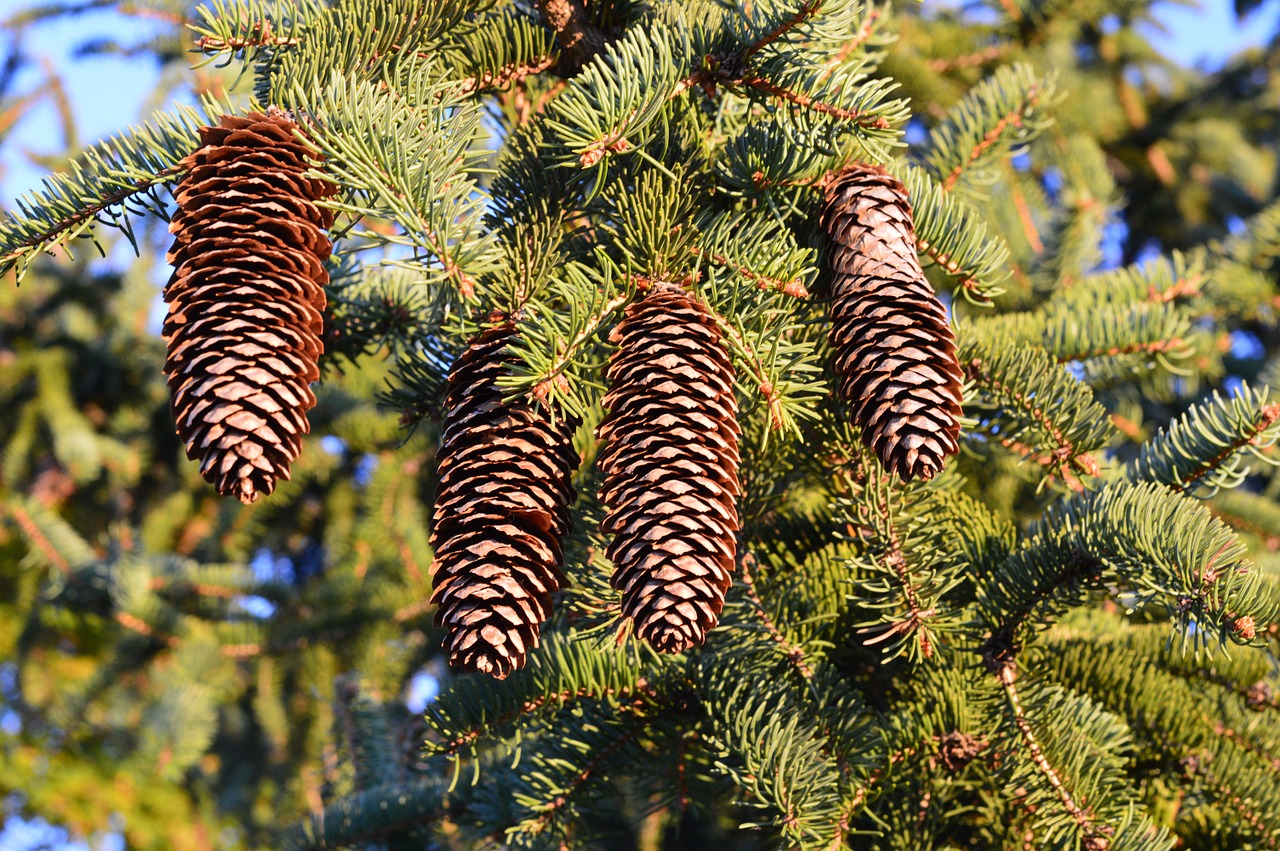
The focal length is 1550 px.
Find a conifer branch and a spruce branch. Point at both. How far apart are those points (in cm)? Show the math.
Conifer branch: at (1045, 763), depth ≈ 54.5 cm
Spruce branch: at (1129, 562), depth ≈ 51.5 cm
Gap across the image ≈ 7.6 cm
Depth gap = 54.5 - 51.5 = 3.0 cm
Straight-line distance = √(gap across the image² + depth gap²) = √(7.6² + 3.0²) = 8.2 cm
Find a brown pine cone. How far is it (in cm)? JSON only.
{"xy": [245, 302], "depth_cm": 46.2}
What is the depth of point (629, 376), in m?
0.488
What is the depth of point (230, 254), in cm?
46.9
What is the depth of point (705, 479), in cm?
47.9
